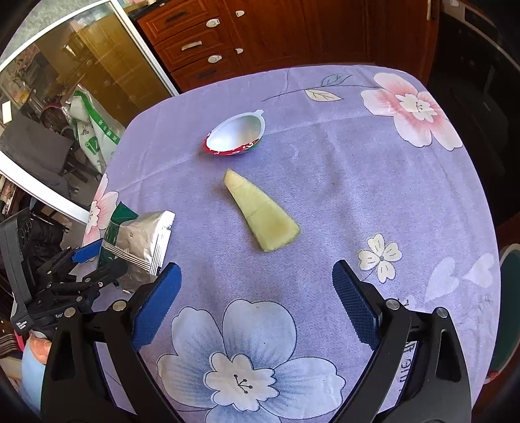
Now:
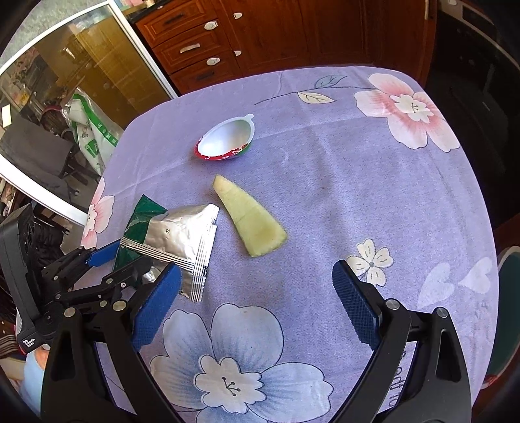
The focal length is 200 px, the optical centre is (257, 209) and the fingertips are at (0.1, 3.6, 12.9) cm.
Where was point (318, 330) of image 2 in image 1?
[331, 323]
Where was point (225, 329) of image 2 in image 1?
[236, 325]
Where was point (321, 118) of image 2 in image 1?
[329, 116]
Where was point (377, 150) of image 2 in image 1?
[384, 148]
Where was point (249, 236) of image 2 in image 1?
[261, 231]
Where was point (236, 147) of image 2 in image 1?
[246, 142]
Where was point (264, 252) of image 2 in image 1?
[277, 246]
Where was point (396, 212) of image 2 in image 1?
[403, 209]
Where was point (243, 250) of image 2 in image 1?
[255, 245]
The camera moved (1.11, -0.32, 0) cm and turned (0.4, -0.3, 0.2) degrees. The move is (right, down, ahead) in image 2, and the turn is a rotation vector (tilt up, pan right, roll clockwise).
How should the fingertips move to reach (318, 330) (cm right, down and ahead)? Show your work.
In image 1: (331, 323)
Lens distortion: too large to triangulate
Depth ≈ 12.6 cm
Right of the camera ≈ 4.6 cm
Down from the camera ≈ 9.1 cm
Offset = (right, down, depth) − fingertips = (4.6, 9.1, 12.6) − (0.1, 3.6, 12.9) = (4.5, 5.5, -0.3) cm
Between the fingers? no
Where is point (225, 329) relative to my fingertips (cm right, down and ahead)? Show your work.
In image 1: (236, 325)
Lens distortion: too large to triangulate
Depth ≈ 14.2 cm
Right of the camera ≈ -2.7 cm
Down from the camera ≈ 9.9 cm
Offset = (right, down, depth) − fingertips = (-2.7, 9.9, 14.2) − (0.1, 3.6, 12.9) = (-2.8, 6.3, 1.3) cm
Between the fingers? no
